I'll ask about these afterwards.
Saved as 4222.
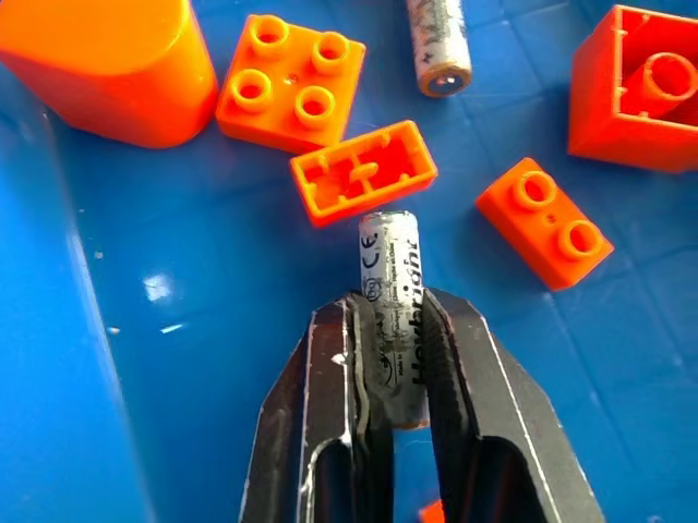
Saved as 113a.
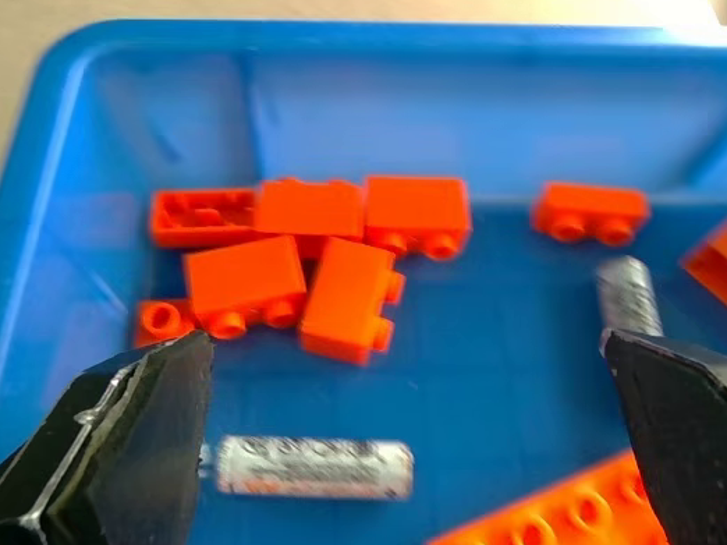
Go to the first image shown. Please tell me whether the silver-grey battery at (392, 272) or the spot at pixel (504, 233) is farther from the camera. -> The spot at pixel (504, 233)
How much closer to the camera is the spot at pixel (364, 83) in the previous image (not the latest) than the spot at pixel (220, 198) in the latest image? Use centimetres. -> 3.7 centimetres
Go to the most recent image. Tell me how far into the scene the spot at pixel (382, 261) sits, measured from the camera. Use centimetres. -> Approximately 15.4 centimetres
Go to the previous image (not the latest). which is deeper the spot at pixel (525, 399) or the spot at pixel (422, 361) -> The spot at pixel (422, 361)
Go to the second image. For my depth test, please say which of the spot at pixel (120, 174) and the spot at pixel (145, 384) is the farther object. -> The spot at pixel (120, 174)
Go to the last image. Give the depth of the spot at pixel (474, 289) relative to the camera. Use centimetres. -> Approximately 16.9 centimetres
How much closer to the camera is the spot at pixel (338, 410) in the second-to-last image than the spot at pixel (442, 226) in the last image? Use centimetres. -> 10.1 centimetres
